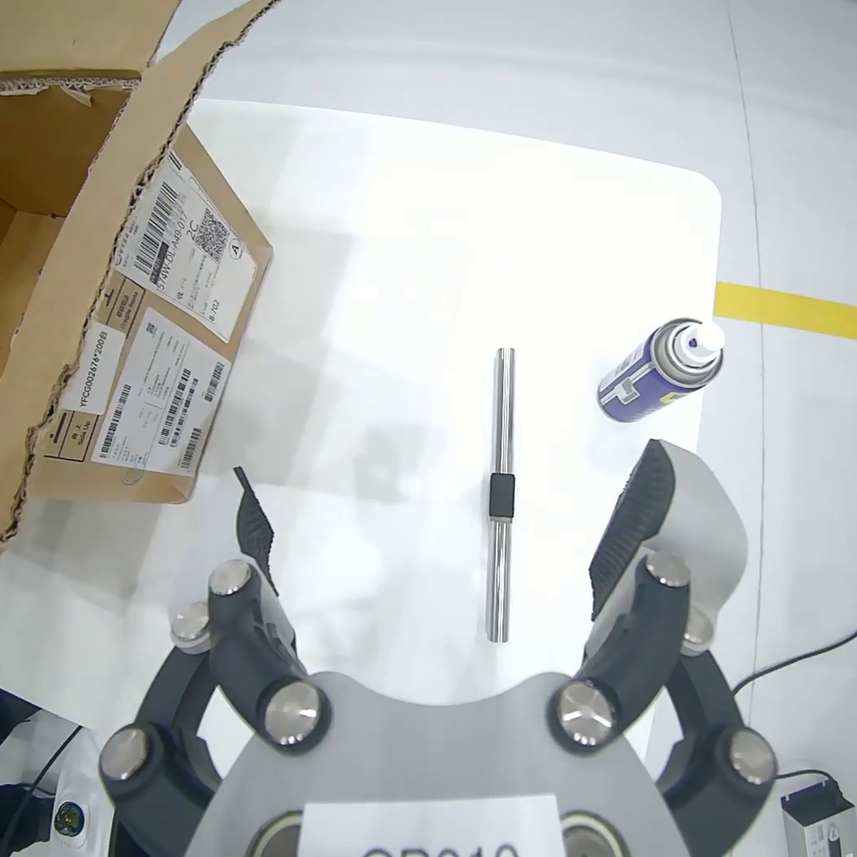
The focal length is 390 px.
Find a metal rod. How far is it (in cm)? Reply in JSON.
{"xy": [501, 420], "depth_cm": 31.2}
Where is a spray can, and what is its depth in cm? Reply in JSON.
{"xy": [656, 372], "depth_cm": 23.4}
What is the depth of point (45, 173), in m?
0.277
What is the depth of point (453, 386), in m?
0.325
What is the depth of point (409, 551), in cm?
30.5
